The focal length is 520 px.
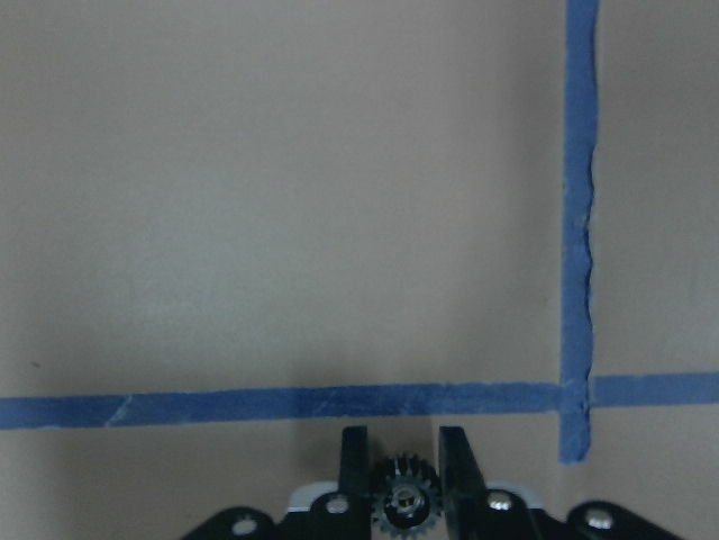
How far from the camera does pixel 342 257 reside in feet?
0.516

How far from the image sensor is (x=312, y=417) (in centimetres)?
16.2

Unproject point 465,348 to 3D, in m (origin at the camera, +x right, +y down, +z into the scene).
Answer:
(0.032, 0.023, 0.160)

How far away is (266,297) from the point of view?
0.158m

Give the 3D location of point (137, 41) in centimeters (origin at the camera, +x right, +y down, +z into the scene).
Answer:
(-6.5, -6.7, 15.0)

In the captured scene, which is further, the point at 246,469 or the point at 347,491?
the point at 246,469

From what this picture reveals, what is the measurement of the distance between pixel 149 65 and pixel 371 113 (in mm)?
66

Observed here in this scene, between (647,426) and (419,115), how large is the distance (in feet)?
0.393

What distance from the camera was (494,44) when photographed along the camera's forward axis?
5.96 inches

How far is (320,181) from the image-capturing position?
15.5 centimetres

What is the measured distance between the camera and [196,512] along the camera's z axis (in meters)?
0.165

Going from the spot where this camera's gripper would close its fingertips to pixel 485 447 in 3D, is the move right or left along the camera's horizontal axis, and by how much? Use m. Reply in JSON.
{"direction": "right", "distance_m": 0.026}

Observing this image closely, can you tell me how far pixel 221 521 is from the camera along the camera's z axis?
4.14 inches

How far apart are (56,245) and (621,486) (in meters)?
0.190

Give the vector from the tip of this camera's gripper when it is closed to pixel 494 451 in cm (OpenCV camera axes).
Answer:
(2.9, -0.1, 0.4)

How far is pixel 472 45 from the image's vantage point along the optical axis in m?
0.151

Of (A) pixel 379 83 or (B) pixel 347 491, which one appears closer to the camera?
(B) pixel 347 491

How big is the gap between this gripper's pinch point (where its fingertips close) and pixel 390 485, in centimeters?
1.9

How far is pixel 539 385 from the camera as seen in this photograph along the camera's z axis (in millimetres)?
162

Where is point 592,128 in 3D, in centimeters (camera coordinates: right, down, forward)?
(6.8, -4.2, 15.4)

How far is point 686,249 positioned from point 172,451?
0.170 meters

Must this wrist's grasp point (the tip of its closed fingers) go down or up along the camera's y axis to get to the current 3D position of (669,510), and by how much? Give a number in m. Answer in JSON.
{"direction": "down", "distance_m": 0.019}

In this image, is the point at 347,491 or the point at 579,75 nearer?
the point at 347,491

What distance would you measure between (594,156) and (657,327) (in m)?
0.056
